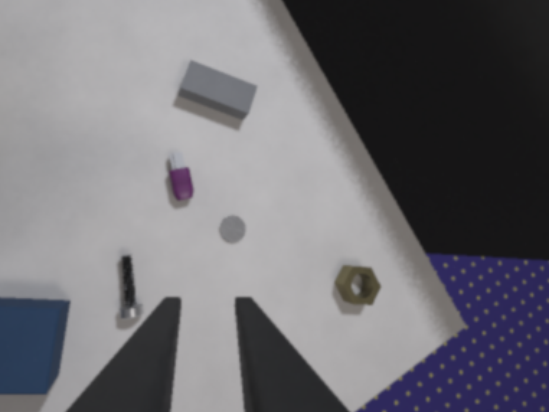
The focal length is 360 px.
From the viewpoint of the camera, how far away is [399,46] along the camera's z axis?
0.471 meters

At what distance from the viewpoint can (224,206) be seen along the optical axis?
33.2cm

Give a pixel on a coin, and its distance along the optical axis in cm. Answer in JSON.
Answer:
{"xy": [232, 229], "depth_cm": 33.1}

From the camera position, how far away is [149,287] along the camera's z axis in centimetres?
30.5

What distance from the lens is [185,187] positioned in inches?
12.09

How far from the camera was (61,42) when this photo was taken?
290 mm

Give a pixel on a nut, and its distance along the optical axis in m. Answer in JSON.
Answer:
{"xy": [366, 284], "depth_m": 0.366}

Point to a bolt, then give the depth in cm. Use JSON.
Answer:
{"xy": [130, 291], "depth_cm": 28.8}

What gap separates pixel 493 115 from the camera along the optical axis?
428 mm

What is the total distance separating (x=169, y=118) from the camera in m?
0.320

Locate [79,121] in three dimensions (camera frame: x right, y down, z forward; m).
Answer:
(-0.175, -0.075, 0.292)

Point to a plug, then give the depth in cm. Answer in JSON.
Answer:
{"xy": [180, 177], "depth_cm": 30.6}

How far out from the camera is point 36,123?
28.0 centimetres

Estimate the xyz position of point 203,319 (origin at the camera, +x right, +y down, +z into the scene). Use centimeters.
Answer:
(-6.5, 9.4, 31.9)
